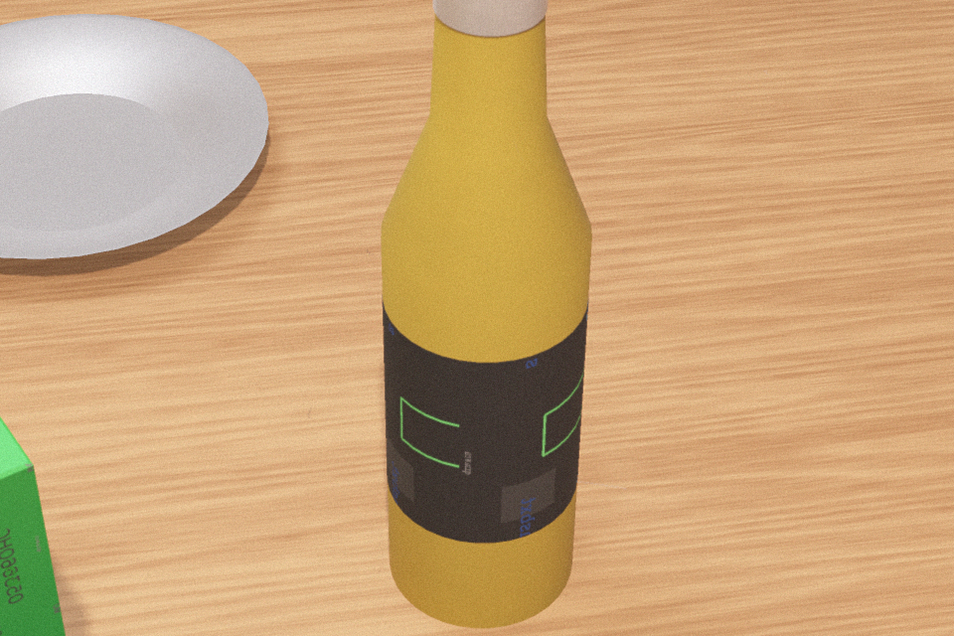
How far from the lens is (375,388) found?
742 mm

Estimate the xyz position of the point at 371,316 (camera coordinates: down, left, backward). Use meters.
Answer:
(-0.001, 0.039, -0.771)

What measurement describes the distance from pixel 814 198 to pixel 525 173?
29.5 cm

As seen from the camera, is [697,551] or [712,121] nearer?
[697,551]

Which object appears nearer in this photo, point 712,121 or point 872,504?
point 872,504

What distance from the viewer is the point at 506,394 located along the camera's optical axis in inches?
23.32

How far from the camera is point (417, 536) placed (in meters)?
0.642

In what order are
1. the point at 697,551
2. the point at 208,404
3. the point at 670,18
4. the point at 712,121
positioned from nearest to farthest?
the point at 697,551 → the point at 208,404 → the point at 712,121 → the point at 670,18

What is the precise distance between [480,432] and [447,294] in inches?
2.04

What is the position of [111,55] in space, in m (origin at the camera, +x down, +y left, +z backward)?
(-0.110, 0.153, -0.874)

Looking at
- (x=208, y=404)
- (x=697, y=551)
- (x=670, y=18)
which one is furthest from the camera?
(x=670, y=18)

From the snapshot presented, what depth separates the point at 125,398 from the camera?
73.6 cm

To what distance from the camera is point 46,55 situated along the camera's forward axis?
87.2 centimetres

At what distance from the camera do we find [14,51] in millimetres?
871

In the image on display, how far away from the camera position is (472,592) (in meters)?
0.649

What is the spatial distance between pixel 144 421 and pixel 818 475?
0.234 meters

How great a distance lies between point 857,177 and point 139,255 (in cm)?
28.6

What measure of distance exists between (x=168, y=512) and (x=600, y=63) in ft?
1.007

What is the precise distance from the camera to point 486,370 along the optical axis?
585 mm

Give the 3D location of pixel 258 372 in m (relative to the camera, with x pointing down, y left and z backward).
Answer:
(0.019, 0.078, -0.747)

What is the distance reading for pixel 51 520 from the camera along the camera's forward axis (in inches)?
27.27

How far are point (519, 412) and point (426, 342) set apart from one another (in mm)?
36

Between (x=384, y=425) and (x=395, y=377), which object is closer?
(x=395, y=377)
